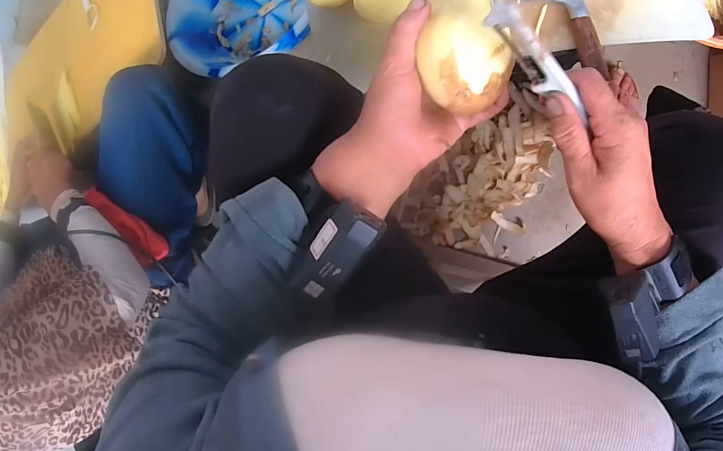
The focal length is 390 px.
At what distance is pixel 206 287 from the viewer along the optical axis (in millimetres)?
274

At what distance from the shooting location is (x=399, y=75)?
0.838ft

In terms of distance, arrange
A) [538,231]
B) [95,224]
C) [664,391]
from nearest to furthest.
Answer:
[664,391], [95,224], [538,231]

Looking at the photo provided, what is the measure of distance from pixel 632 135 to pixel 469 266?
0.50 metres

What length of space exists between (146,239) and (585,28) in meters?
0.64

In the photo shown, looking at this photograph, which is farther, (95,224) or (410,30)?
(95,224)

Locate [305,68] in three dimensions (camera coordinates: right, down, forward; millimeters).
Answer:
(-52, -139, 328)

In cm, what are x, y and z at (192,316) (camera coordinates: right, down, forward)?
(-13.0, 6.6, 27.4)

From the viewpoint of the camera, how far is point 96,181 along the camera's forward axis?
0.54 m

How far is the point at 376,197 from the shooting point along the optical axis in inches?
10.90

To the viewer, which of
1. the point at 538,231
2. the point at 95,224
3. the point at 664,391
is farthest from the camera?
the point at 538,231

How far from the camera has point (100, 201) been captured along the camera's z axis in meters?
0.53

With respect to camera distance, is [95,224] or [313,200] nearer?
[313,200]

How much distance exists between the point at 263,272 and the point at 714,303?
1.074 ft

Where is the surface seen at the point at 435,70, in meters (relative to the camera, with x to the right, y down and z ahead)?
(0.047, -0.107, 0.250)

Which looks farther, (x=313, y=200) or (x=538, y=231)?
(x=538, y=231)

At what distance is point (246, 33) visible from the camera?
79.1 centimetres

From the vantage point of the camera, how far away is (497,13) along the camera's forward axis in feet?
0.63

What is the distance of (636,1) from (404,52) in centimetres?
38.8

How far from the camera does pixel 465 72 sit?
0.24m

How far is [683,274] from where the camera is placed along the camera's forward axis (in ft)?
0.65

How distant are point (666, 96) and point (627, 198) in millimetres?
595

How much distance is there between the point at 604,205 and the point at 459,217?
503 millimetres
